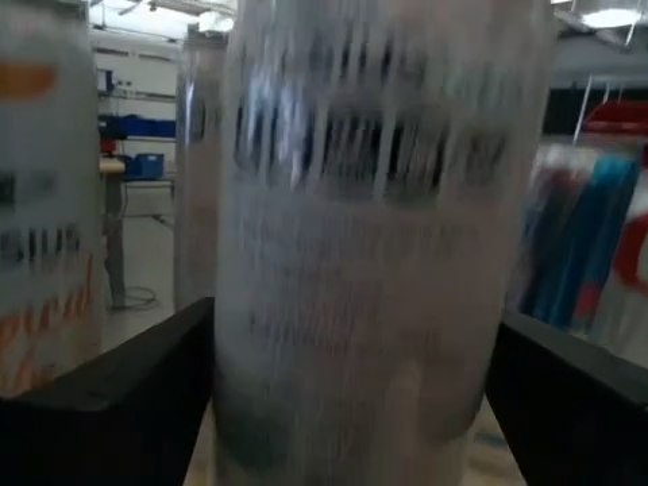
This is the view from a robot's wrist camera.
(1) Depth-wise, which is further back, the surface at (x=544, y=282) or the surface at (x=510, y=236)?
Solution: surface at (x=544, y=282)
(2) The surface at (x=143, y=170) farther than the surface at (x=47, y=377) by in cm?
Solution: 445.6
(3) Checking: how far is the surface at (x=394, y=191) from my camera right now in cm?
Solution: 6.4
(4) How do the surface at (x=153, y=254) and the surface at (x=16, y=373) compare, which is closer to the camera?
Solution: surface at (x=16, y=373)
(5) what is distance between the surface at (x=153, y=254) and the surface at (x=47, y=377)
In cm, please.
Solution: 349.2
